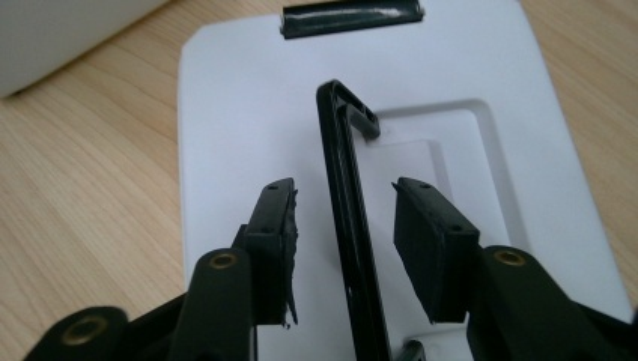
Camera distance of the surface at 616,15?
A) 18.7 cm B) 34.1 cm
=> A) 18.7 cm
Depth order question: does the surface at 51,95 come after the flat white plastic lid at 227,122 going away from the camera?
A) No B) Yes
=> B) Yes
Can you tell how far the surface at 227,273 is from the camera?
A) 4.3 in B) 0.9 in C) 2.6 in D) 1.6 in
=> C) 2.6 in
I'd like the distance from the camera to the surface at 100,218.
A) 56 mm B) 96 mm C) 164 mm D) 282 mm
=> C) 164 mm
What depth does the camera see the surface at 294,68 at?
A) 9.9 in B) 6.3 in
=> B) 6.3 in
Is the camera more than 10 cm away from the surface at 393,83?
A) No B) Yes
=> B) Yes
